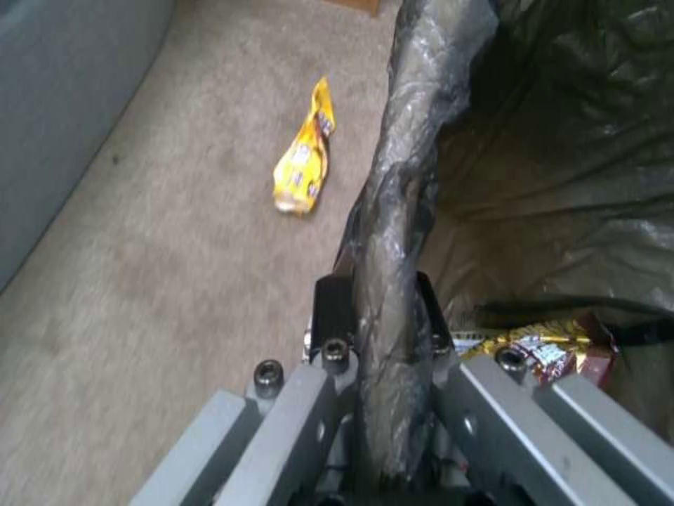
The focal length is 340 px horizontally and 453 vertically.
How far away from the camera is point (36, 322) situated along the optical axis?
1.389ft

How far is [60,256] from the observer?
46.5 centimetres

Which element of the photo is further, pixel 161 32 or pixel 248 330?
pixel 161 32

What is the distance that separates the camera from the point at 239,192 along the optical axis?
54.9 centimetres

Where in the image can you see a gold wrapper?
[540,344]

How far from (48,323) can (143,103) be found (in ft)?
1.044

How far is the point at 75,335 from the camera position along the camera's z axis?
0.426 metres

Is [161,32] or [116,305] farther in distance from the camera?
[161,32]

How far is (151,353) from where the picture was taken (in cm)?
43.0

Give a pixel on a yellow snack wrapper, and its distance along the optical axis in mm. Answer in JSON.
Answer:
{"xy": [303, 165], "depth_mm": 560}

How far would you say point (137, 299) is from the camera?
1.503ft

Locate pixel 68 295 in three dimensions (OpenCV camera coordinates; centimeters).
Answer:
(-34.8, 3.9, 44.6)

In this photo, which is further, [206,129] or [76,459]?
[206,129]

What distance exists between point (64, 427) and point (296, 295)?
0.289m

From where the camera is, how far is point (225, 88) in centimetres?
64.5

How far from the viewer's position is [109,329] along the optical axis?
1.430 feet

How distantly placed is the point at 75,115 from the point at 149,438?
0.344 metres

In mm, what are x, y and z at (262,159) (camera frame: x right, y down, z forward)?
(-123, -121, 582)

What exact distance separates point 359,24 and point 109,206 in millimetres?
574
